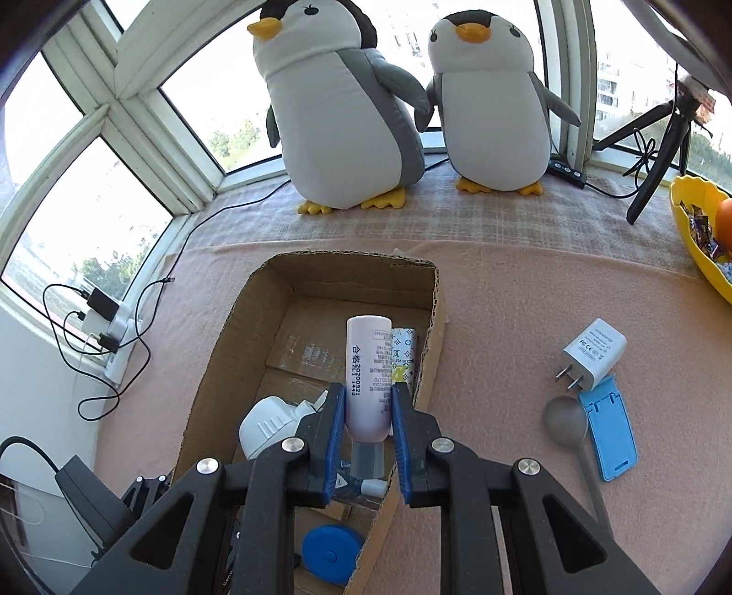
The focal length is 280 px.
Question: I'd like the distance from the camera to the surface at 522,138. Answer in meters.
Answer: It's 0.207 m away.

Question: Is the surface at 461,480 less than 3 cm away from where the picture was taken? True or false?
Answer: False.

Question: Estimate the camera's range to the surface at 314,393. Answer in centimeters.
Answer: Approximately 23.2 cm.

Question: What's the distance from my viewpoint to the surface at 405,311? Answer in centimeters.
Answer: 23.9 cm or so.

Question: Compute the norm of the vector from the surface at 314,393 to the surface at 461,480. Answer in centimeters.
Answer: About 18.5 cm apart.

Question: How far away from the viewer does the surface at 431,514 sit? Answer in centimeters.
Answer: It's 16.2 cm away.

